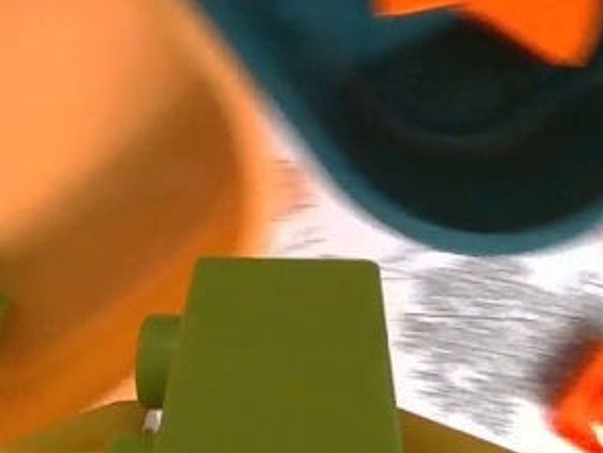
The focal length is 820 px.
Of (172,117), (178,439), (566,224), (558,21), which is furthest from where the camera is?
(172,117)

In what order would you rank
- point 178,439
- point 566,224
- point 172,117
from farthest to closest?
point 172,117, point 566,224, point 178,439

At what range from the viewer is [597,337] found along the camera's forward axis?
0.847 ft

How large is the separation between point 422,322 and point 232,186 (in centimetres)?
7.3

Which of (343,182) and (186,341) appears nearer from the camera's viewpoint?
(186,341)

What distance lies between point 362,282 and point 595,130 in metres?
0.158

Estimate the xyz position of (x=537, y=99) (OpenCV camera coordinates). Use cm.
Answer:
(6.8, -3.7, 23.9)

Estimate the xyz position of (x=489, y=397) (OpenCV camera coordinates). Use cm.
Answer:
(5.8, 5.3, 26.5)

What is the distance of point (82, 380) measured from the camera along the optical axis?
245mm

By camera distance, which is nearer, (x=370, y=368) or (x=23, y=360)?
(x=370, y=368)

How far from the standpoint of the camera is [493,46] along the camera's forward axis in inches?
9.39

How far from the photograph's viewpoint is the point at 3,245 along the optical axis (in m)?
0.261

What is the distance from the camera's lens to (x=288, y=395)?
2.78 inches

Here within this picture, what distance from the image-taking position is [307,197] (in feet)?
0.834

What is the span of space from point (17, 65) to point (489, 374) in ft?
0.580

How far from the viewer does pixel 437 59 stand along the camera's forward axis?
24.0 cm

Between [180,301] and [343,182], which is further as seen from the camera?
[180,301]

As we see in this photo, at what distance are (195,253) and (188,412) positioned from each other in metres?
0.185

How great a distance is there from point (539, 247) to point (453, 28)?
8.2 centimetres

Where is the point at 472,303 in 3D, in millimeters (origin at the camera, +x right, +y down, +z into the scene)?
(52, 23, 258)

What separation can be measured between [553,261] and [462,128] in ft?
0.165

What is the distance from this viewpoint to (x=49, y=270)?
0.261m

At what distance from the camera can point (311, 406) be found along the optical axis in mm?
70
